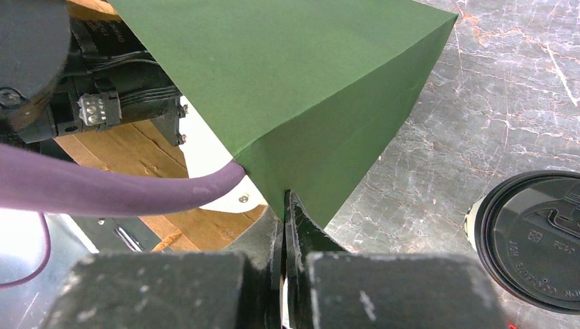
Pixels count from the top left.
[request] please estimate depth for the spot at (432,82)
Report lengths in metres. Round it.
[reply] about 0.32 m
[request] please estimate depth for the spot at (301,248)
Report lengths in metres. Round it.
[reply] about 0.08 m
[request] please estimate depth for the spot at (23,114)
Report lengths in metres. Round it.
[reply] about 0.11 m
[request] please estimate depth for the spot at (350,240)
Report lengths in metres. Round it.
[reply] about 0.33 m
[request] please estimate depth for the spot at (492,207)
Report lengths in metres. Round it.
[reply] about 0.20 m
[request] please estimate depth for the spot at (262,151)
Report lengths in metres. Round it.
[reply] about 0.11 m
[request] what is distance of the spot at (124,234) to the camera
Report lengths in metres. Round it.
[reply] about 0.43 m
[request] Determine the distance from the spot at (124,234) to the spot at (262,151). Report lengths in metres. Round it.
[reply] about 0.41 m
